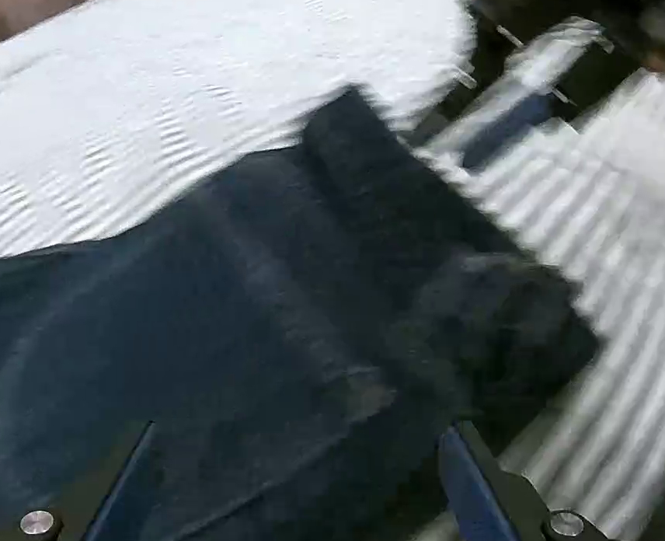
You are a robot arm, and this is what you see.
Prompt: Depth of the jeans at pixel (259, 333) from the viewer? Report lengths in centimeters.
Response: That's 22.2 cm.

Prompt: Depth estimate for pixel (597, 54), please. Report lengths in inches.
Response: The depth is 6.6 in.

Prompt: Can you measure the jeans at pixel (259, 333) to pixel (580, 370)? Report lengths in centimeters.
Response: Best guess: 15.6 cm.

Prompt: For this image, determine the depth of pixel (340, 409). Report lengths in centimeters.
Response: It's 19.4 cm away.

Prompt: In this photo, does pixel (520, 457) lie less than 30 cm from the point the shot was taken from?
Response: Yes

